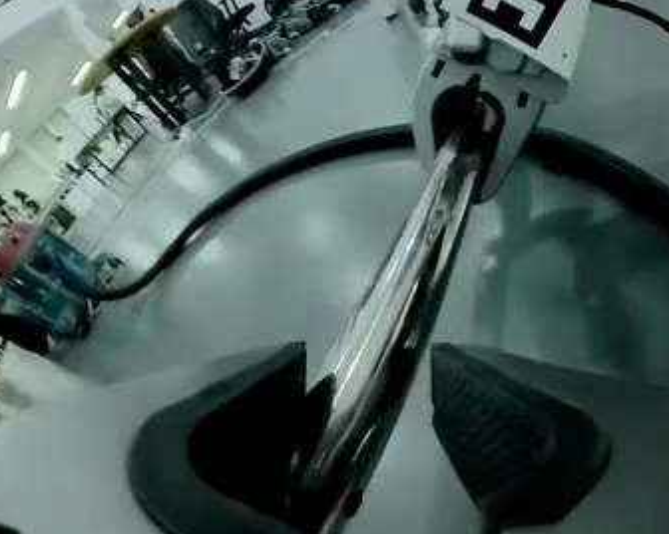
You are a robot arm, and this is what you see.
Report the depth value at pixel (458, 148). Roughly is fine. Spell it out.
two hundred six millimetres
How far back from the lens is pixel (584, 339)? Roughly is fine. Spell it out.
two hundred thirty millimetres
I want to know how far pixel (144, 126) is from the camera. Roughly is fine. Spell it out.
four thousand one hundred twenty-eight millimetres
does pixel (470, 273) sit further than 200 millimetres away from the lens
yes
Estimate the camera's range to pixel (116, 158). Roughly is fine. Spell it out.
three thousand eight hundred seventy-three millimetres
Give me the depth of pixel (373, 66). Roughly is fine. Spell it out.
seven hundred ninety-three millimetres
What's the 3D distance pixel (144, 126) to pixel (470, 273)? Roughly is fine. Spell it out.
five thousand four hundred thirty-six millimetres
